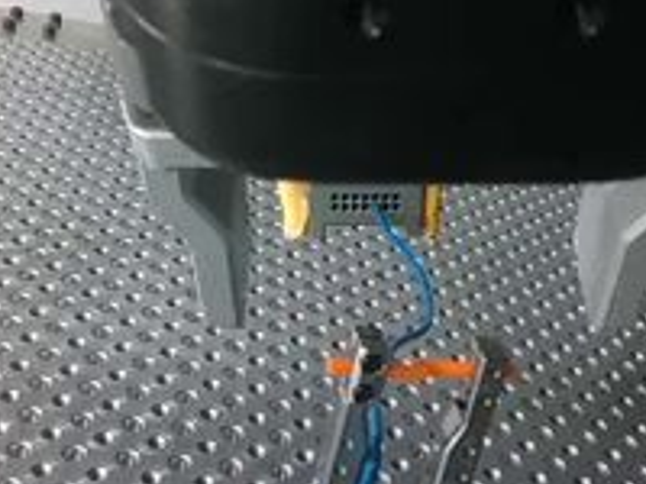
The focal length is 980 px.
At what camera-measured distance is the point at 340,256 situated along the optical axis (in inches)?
21.40

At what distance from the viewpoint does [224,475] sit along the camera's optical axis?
380 mm

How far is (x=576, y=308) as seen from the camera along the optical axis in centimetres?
54.1

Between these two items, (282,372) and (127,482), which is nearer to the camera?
(127,482)

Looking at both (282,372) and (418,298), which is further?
(418,298)

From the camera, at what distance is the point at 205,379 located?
429mm

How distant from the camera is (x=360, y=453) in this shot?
19.3 cm

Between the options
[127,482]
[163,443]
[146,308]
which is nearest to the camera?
[127,482]

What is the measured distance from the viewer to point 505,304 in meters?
0.530

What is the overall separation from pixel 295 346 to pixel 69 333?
103 millimetres

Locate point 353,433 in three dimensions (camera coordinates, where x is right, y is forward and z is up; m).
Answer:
(0.006, 0.189, -0.037)

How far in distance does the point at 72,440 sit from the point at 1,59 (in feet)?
1.302

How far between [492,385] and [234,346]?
0.282 metres

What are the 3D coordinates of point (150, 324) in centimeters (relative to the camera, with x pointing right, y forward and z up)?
(-8.0, 45.7, -3.8)

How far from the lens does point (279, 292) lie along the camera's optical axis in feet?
1.641

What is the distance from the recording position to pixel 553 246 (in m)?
0.601

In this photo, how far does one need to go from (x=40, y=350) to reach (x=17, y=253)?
0.261 ft

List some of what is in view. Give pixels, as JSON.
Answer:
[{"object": "clip", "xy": [408, 463]}]
